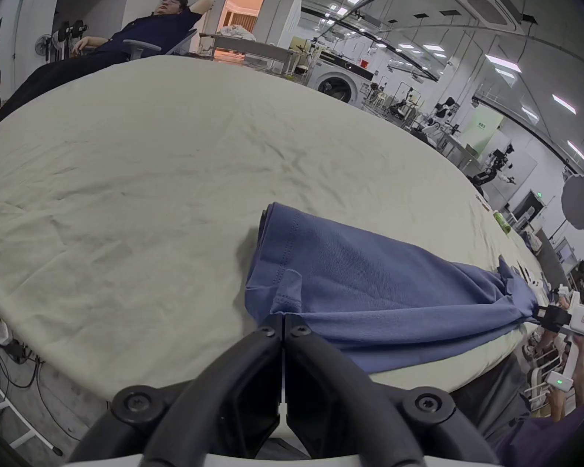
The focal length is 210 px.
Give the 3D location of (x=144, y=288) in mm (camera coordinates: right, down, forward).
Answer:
(-102, 40, 120)

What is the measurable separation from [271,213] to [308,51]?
7940mm

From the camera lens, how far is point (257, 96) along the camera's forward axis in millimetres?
470

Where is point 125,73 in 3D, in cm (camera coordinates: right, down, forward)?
(-51.6, -49.8, 37.8)

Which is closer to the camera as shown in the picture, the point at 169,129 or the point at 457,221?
the point at 169,129

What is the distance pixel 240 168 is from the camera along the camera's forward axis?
0.240 metres

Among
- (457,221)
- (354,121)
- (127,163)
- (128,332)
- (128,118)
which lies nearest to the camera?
(128,332)

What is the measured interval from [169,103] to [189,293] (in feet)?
1.210

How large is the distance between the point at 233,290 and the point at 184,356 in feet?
0.196

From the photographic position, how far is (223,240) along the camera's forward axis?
0.171 m

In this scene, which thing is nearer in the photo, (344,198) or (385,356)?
(385,356)

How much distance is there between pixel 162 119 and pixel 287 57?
1970 millimetres

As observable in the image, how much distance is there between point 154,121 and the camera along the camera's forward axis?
24.6 cm

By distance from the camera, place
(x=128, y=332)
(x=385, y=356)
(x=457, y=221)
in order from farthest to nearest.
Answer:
(x=457, y=221) → (x=385, y=356) → (x=128, y=332)

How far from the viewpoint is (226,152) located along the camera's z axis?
0.252 metres

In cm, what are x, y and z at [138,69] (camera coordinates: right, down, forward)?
(-51.0, -54.9, 42.5)

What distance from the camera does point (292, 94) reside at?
0.616 metres

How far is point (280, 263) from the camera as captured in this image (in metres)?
0.142

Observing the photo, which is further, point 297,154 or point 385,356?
point 297,154

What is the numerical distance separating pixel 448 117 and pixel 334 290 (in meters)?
5.628

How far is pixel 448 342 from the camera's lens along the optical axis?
0.158m

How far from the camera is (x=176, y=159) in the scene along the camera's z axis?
212mm

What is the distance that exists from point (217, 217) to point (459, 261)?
399 mm
